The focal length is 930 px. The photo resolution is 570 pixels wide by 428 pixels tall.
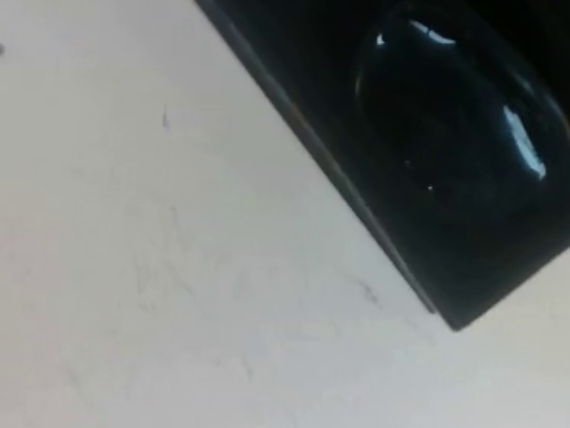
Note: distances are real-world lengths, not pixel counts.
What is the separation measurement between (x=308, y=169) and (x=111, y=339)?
0.074m

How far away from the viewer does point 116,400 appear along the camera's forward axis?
27.3 cm

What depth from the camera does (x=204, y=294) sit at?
0.269 meters

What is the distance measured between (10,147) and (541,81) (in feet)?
0.474

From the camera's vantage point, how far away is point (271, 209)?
0.267m

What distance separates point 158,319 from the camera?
10.63 inches

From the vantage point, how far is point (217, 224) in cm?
26.8

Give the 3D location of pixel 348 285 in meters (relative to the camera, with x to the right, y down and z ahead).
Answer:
(0.018, 0.021, 0.271)

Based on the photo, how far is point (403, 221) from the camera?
0.744 feet

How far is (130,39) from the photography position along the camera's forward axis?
0.873ft

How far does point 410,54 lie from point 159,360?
114 mm

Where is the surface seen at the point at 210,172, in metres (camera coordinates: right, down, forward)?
(-0.021, -0.012, 0.267)

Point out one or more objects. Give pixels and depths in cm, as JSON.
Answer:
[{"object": "black case", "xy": [314, 119], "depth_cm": 22.4}]

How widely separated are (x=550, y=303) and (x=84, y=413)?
14.0 cm

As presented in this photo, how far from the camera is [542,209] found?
22.6 cm
